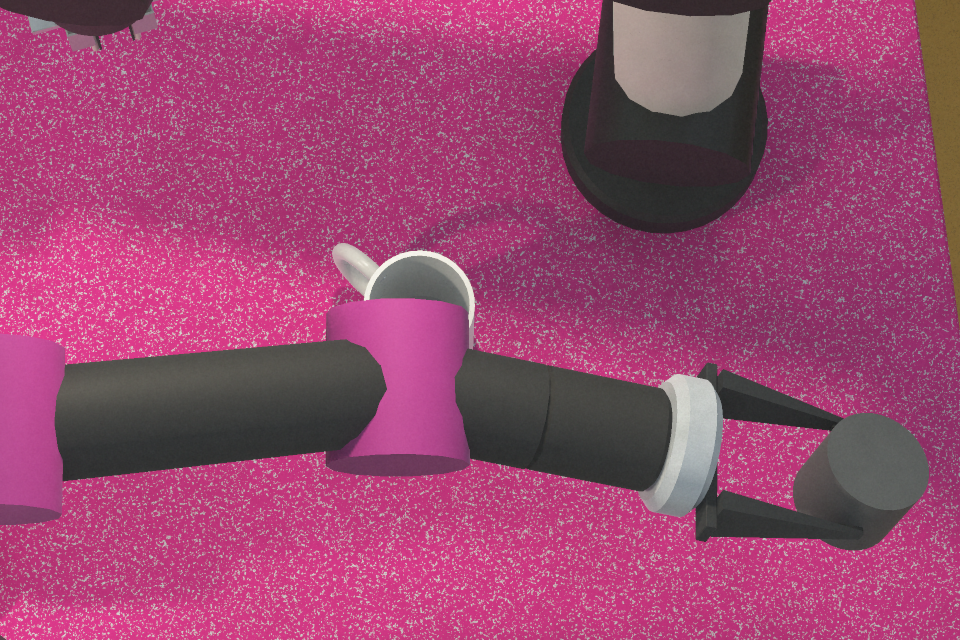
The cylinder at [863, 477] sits 1.49 m from the camera.
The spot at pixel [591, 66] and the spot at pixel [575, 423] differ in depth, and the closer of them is the spot at pixel [575, 423].
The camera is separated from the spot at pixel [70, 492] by 1.83 m.
